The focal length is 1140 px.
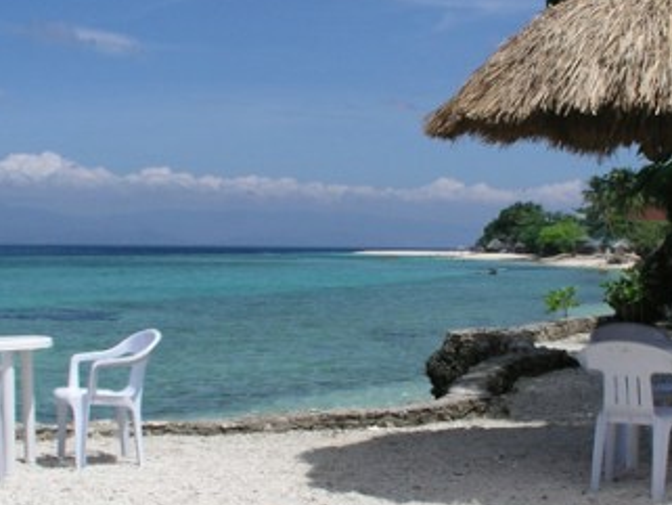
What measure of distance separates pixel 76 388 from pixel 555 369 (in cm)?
527

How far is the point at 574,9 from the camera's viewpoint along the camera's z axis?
656 cm

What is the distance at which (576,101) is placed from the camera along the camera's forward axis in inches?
234

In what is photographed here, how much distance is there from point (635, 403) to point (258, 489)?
6.96ft

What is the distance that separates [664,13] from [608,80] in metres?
0.58

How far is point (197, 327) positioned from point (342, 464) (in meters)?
18.9

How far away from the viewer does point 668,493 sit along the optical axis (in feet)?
19.9

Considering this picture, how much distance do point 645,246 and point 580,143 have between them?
36.0m

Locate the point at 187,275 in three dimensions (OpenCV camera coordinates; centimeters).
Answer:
(-797, 124, 6197)

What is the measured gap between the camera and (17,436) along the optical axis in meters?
8.54

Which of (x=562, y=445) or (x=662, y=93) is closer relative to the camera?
(x=662, y=93)

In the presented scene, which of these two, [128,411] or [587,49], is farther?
[128,411]

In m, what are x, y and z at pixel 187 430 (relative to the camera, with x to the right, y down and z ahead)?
(-1.15, 1.38, 8.94)

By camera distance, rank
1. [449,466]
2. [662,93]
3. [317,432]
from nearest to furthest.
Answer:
[662,93] → [449,466] → [317,432]

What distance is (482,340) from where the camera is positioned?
11.7m

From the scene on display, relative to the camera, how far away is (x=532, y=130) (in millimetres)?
7198

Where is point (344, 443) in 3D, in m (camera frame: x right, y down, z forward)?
(0.06, 1.32, 7.94)

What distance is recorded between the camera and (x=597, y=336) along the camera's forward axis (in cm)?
713

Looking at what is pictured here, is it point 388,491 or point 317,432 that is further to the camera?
point 317,432

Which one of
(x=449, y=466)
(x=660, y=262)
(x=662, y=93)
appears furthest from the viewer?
(x=660, y=262)

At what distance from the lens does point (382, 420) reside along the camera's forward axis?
882cm

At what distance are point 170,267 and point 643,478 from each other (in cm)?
7192

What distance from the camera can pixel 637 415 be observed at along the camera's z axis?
6003 millimetres
